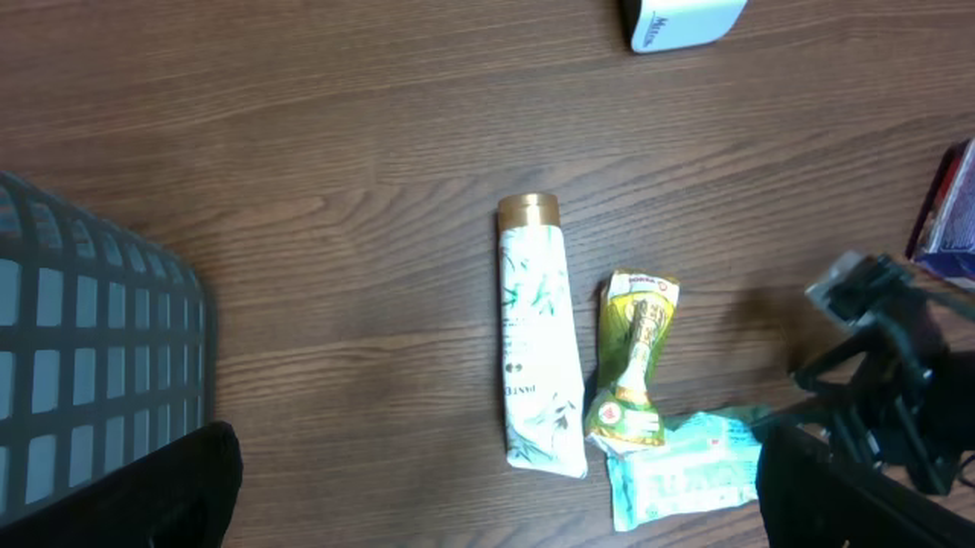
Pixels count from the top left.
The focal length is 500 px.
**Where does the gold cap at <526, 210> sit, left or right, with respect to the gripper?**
right

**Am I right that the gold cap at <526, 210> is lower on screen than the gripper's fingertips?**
no

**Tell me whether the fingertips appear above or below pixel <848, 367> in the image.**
below

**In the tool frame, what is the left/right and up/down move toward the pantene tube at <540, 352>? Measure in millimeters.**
right: 37 millimeters; down: 137 millimeters

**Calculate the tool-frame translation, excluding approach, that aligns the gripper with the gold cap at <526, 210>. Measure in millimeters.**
right: 28 millimeters; down: 49 millimeters

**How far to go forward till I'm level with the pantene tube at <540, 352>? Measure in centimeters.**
22.8 centimeters

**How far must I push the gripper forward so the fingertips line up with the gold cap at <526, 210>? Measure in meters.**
0.288 meters

